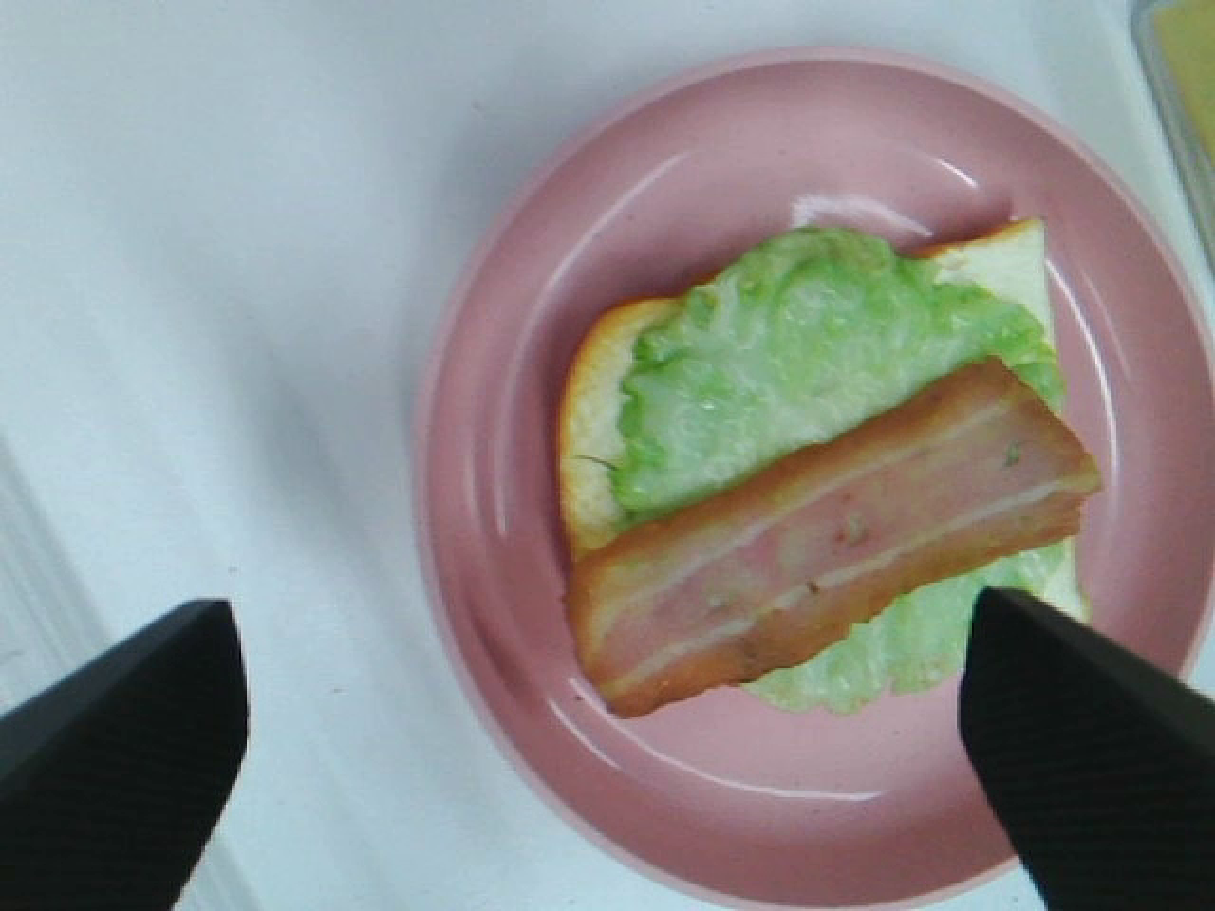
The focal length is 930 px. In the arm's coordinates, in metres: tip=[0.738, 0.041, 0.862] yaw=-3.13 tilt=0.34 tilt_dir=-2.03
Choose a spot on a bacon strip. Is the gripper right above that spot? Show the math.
Bacon strip: pixel (728, 589)
Spot straight below the gripper: (520, 507)
Error right in the picture ≈ 0.046 m
Error up in the picture ≈ -0.015 m
Picture right, in the arm's axes = (cos(yaw), sin(yaw)) = (cos(-3.13), sin(-3.13)) = (-1.000, -0.012)
Picture up, in the arm's axes = (-sin(yaw), cos(yaw)) = (0.012, -1.000)
Move = error right × picture right + error up × picture up = 0.046 × (-1.000, -0.012) + (-0.015) × (0.012, -1.000) = (-0.046, 0.014) m
Goal = tip + move = (0.738, 0.041) + (-0.046, 0.014) = (0.692, 0.055) m
Distance to move = √((-0.046)² + 0.014²) = 0.048 m
Lined up (within 0.02 m)? 0.048 ≥ 0.02, so no
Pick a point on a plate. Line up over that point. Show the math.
Plate: pixel (741, 801)
Spot straight below the gripper: (520, 507)
Error right in the picture ≈ 0.059 m
Error up in the picture ≈ -0.077 m
Picture right, in the arm's axes = (cos(yaw), sin(yaw)) = (cos(-3.13), sin(-3.13)) = (-1.000, -0.012)
Picture up, in the arm's axes = (-sin(yaw), cos(yaw)) = (0.012, -1.000)
Move = error right × picture right + error up × picture up = 0.059 × (-1.000, -0.012) + (-0.077) × (0.012, -1.000) = (-0.060, 0.076) m
Goal = tip + move = (0.738, 0.041) + (-0.060, 0.076) = (0.678, 0.117) m
Distance to move = √((-0.060)² + 0.076²) = 0.097 m
Lined up to begin with (within 0.02 m)? 0.097 ≥ 0.02, so no
